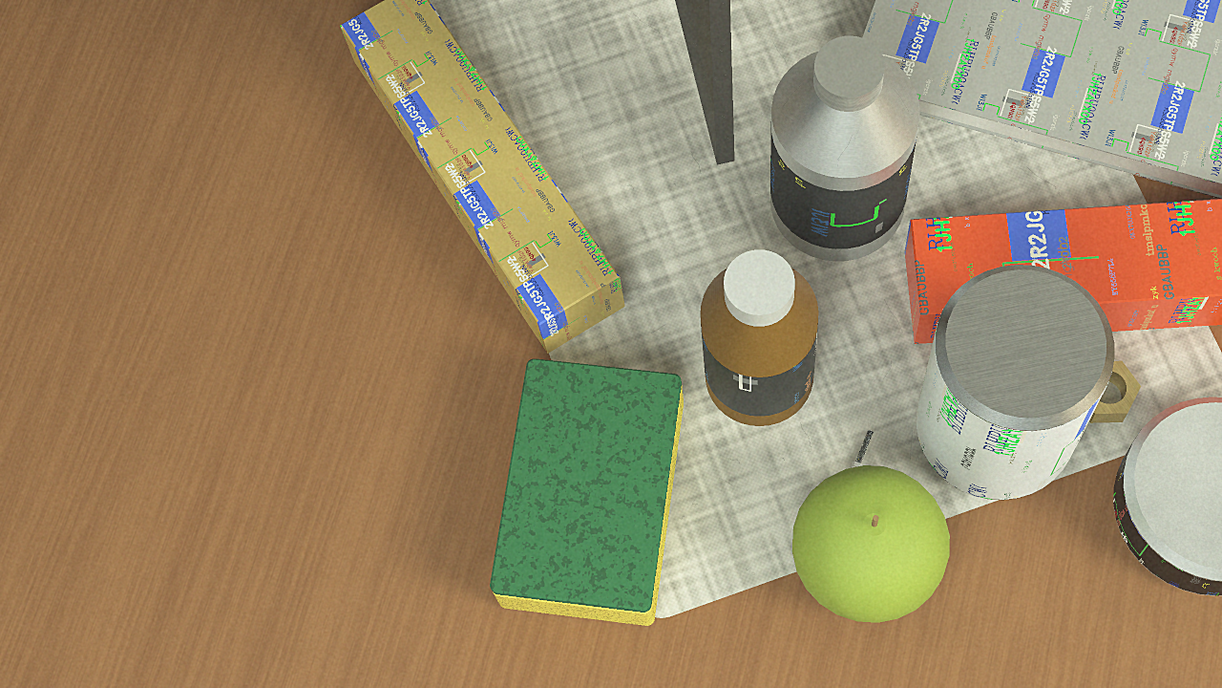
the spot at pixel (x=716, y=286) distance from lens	827 mm
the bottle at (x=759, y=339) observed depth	811 mm
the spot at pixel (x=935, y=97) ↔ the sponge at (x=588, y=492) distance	266 mm
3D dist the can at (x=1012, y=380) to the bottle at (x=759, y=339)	108 mm
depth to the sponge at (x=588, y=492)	855 mm
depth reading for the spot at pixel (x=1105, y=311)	873 mm
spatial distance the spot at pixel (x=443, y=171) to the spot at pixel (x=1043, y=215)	286 mm
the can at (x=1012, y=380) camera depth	779 mm
